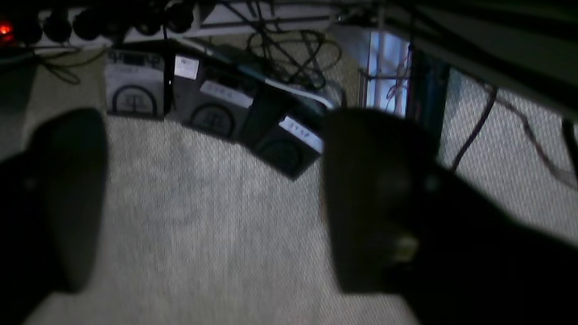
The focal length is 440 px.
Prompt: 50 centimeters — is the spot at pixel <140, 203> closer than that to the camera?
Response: no

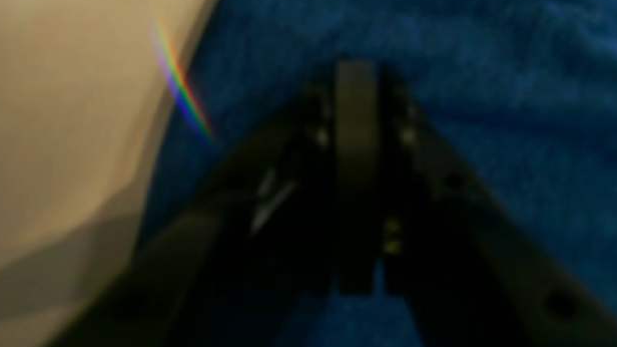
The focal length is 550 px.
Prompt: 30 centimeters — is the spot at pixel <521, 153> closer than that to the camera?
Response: yes

